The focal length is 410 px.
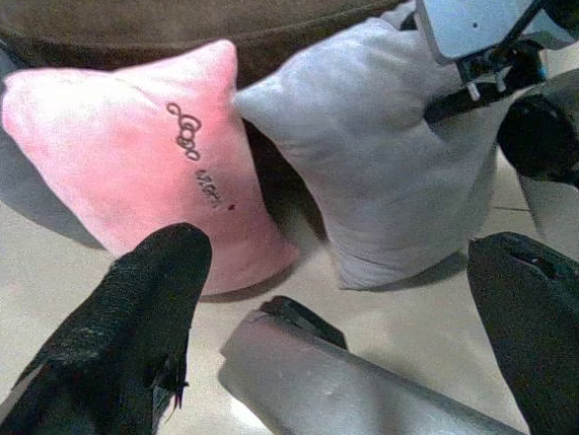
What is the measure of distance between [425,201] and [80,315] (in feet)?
1.29

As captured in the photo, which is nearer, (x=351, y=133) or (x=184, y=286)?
(x=184, y=286)

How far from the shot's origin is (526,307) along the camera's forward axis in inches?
3.07

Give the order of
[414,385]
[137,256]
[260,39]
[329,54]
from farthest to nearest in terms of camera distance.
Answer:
[260,39]
[329,54]
[414,385]
[137,256]

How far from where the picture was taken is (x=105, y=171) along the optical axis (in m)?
0.43

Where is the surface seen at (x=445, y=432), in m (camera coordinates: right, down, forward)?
(0.063, 0.087, 0.164)

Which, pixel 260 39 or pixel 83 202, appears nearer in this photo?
pixel 260 39

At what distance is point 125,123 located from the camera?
39.7 cm

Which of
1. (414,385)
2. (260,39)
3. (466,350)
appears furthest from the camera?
(466,350)

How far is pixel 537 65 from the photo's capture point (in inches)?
9.69

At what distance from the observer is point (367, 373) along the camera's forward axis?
0.671 feet

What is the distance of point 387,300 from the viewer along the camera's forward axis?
603mm

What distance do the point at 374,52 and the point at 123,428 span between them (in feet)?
1.03

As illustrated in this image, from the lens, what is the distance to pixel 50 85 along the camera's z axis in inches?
16.39

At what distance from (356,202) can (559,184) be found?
206 millimetres

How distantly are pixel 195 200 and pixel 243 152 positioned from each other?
0.07 metres

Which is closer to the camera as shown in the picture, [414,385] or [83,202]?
[414,385]

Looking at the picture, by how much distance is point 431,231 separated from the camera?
466 mm

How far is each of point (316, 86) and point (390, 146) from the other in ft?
0.28

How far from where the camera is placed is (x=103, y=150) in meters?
0.41

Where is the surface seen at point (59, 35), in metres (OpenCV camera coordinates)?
(-0.248, -0.196, 0.447)

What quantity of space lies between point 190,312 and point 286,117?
27.8 cm

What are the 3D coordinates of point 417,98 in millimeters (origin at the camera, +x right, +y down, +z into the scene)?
(104, -96, 329)
